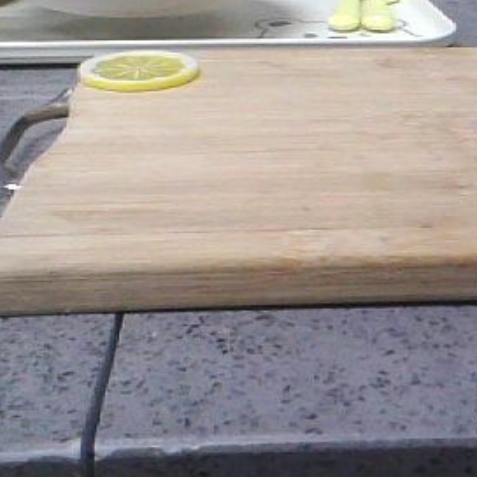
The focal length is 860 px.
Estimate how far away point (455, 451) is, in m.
0.210
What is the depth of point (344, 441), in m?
0.207
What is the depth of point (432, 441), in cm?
20.9
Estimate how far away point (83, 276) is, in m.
0.250
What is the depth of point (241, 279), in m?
0.254
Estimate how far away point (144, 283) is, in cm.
25.2
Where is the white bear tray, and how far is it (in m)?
(328, 18), 0.563 m
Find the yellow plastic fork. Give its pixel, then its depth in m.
(344, 18), 0.561 m
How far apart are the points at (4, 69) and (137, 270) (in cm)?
28.4
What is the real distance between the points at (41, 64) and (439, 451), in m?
0.361
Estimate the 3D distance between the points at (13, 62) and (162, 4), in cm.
9.1
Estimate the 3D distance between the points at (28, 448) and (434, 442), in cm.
9.7
